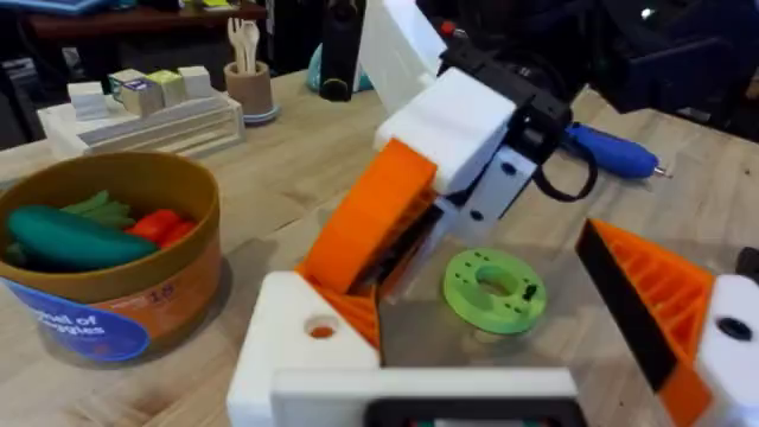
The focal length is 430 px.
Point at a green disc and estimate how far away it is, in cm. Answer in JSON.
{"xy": [493, 290], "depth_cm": 39.5}
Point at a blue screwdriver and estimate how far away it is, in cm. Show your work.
Pixel: (625, 159)
Endpoints: (611, 172), (623, 139)
Apparent size = √((623 − 611)² + (172 − 139)²) = 35 px
True size ≈ 4.7 cm
Distance from the camera = focal length × true size ÷ apparent size = 430 × 4.7 ÷ 35 = 57.7 cm
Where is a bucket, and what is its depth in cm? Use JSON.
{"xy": [120, 312], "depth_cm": 26.3}
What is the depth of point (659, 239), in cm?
49.2
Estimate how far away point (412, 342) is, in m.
0.344
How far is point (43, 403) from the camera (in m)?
0.276
